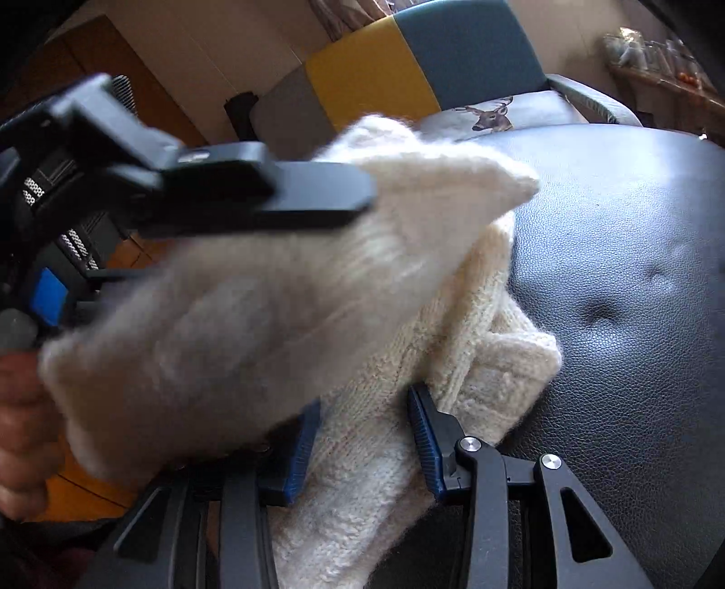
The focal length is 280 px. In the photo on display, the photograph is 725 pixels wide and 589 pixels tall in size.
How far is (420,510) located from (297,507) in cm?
5.4

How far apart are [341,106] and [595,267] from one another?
3.418ft

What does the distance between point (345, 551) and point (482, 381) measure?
0.314ft

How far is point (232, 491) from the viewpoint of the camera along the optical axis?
0.056m

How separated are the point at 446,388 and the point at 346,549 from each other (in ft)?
0.269

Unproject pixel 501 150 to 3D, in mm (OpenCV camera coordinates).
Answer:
(173, -205, 269)

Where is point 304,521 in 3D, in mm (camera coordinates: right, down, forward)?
(-24, 86, 93)

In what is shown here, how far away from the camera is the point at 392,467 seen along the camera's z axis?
0.103m

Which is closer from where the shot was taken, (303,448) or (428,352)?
(303,448)

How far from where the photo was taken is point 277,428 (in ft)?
0.280

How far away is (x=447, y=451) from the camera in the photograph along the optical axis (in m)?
0.075

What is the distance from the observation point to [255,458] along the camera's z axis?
0.234ft

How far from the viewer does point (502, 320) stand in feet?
0.404

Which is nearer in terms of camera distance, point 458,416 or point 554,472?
point 554,472

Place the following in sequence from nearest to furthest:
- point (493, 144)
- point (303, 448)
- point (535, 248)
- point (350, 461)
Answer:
point (303, 448) < point (350, 461) < point (535, 248) < point (493, 144)

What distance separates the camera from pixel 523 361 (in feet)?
0.359

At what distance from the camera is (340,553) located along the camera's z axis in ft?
0.280

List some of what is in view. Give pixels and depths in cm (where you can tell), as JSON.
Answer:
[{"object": "deer pillow", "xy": [492, 116], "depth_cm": 52.5}, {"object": "black tabletop", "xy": [635, 272]}]
